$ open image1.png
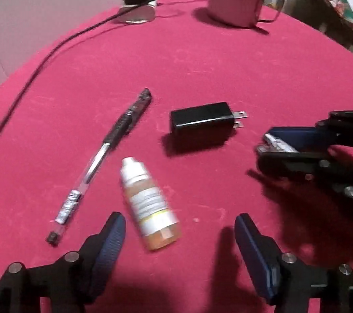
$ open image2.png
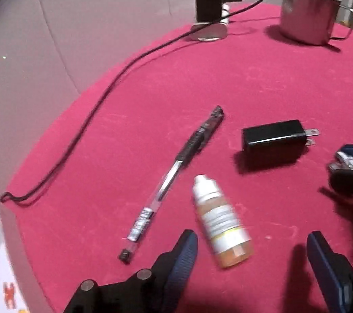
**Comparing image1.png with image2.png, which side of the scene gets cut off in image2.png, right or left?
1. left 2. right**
2

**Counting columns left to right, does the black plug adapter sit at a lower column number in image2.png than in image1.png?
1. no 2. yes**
1

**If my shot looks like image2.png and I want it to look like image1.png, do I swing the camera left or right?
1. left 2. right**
2

